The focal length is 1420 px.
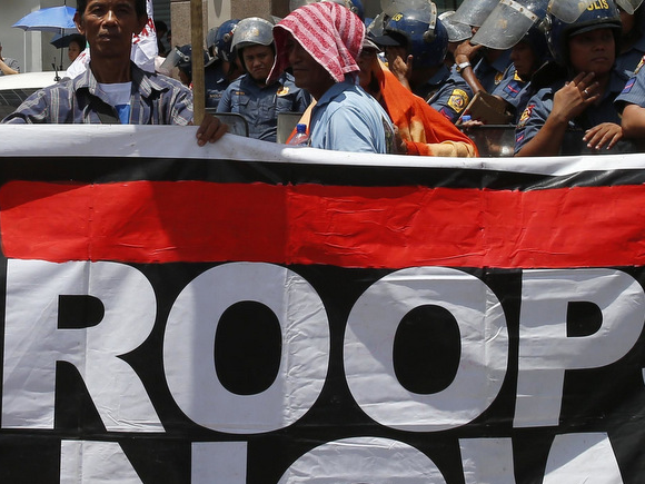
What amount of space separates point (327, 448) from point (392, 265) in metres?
0.48

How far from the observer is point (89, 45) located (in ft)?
15.3

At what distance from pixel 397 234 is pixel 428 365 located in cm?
33

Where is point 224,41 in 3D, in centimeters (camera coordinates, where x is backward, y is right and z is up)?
(-981, -68, 138)

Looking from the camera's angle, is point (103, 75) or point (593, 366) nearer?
point (593, 366)

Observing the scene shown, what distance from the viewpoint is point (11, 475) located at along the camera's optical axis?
3397 millimetres

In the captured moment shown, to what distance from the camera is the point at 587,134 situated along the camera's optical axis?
4.87 meters

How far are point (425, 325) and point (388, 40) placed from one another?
448 centimetres

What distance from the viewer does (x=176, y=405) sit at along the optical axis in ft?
11.3

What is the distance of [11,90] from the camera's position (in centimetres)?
1333

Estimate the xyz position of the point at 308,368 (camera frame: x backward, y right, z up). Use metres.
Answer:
(-3.50, -0.04, -0.31)

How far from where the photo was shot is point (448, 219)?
11.8ft

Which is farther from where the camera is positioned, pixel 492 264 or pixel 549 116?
pixel 549 116

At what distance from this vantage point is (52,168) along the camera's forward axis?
11.6 ft

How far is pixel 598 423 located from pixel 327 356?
0.69m

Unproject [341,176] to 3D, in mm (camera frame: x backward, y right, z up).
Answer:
(-3582, 47, 164)

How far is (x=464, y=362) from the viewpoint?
354 centimetres

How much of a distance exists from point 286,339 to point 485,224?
58 cm

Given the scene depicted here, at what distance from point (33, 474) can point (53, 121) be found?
157 centimetres

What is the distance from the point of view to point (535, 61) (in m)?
6.92
